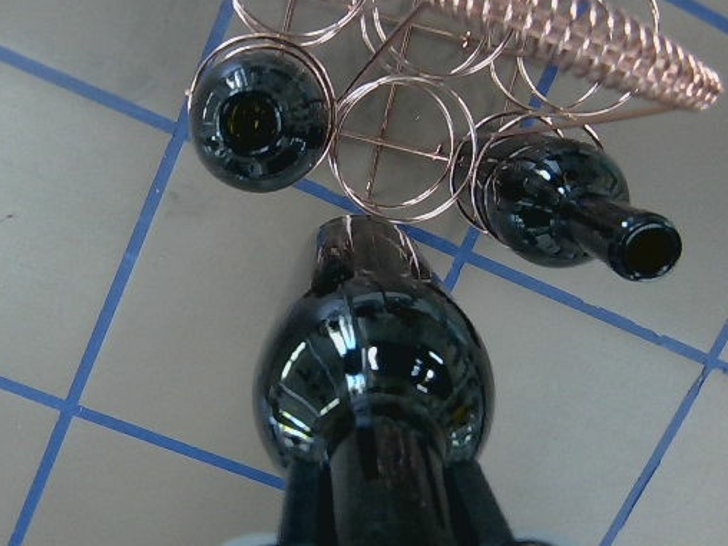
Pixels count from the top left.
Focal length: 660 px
How far back from the lens is the point at 348,308? In centimeters, please. Answer in a sentence. Answer: The camera is 19.1 cm from the point at 348,308.
How far back from the lens is the point at 619,417? In centimeters, please. Answer in a sentence. Answer: The camera is 57.7 cm from the point at 619,417.
How far back from the lens is the point at 283,83? In centimeters, please. Answer in a sentence. Answer: The camera is 32.6 cm from the point at 283,83.
How far back from the lens is the point at 261,102? In centimeters, please. Answer in a sentence. Answer: The camera is 24.3 cm from the point at 261,102.
How far back from the lens is the point at 493,244? In centimeters, please. Answer in a sentence. Answer: The camera is 52.8 cm from the point at 493,244.
